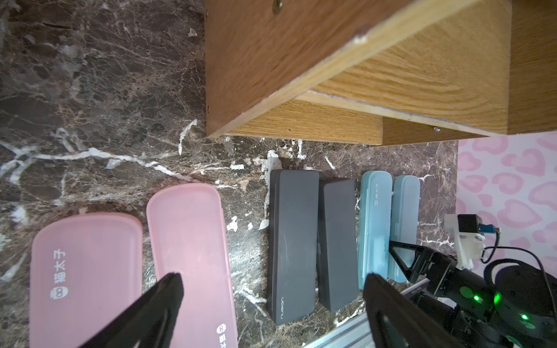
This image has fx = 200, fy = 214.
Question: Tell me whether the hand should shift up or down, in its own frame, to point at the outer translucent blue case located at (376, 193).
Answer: down

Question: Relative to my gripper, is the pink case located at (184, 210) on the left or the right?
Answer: left

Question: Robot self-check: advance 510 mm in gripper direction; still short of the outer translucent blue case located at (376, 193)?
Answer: no

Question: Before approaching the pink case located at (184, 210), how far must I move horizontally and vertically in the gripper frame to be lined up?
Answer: left 90 mm, down 36 mm

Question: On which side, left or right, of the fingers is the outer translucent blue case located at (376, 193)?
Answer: right

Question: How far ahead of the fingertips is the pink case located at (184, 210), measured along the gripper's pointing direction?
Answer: 102 mm

